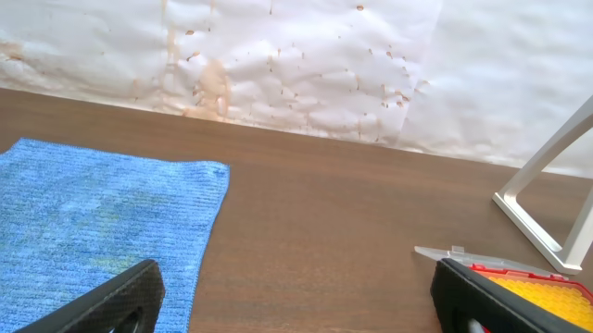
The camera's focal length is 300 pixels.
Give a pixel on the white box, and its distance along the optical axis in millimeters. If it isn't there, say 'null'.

null

